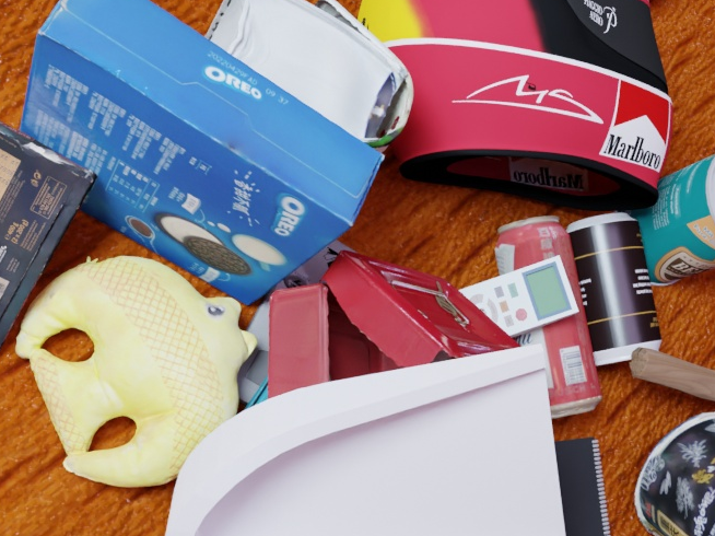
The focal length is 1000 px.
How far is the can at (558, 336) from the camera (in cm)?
86.6
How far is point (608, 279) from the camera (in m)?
0.86
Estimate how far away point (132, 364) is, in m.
0.68
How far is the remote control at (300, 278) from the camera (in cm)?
79.0
